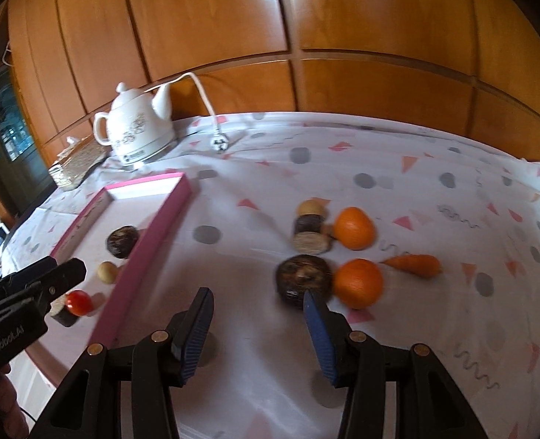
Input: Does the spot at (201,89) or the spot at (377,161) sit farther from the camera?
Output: spot at (201,89)
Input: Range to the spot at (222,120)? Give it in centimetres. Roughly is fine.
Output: 45
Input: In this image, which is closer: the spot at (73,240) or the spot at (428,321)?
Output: spot at (428,321)
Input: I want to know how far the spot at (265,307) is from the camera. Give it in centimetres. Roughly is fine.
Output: 17
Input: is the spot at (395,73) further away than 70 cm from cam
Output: no
